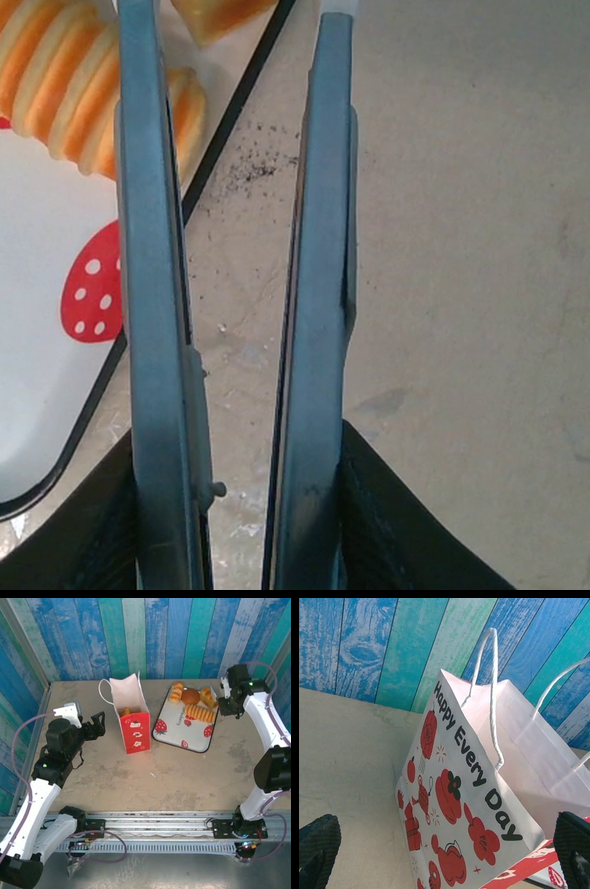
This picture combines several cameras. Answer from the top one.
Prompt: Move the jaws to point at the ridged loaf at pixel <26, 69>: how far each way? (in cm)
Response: Just 9.0 cm left and 4.2 cm up.

